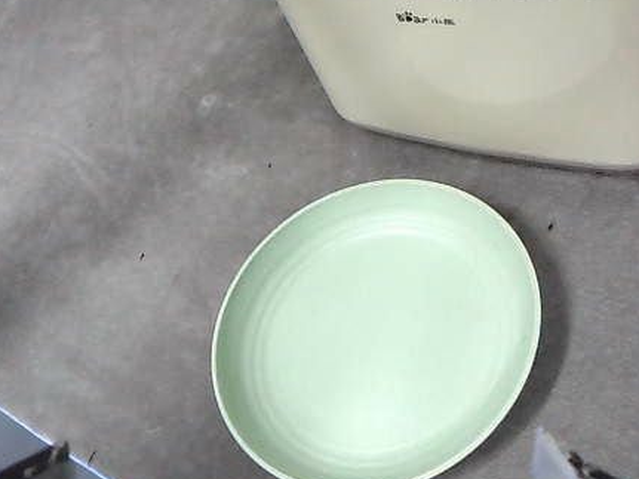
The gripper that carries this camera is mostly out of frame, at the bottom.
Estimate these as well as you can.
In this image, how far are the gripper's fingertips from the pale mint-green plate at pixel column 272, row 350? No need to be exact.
about 29 centimeters
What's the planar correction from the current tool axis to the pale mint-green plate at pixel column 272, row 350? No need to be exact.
2 centimeters left and 9 centimeters down
